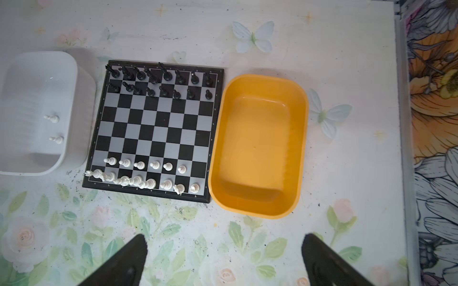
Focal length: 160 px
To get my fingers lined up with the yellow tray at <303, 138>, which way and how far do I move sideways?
14.6 cm to the right, more or less.
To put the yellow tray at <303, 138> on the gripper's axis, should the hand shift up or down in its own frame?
You'd move down.
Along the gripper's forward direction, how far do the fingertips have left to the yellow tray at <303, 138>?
The yellow tray at <303, 138> is 20.4 cm ahead.
